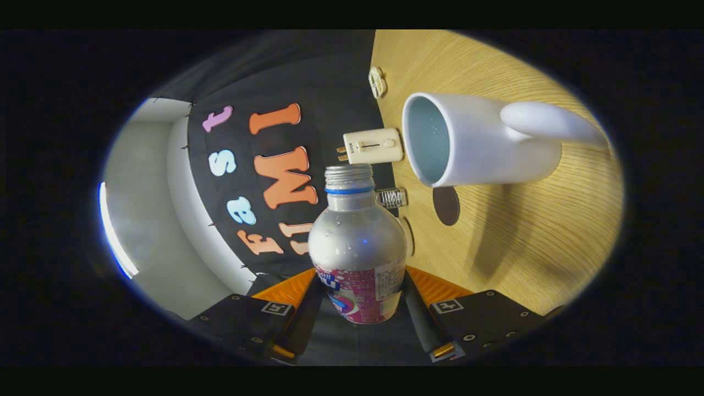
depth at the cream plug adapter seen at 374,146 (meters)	0.514
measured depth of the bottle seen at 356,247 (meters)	0.095
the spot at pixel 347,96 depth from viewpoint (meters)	0.706
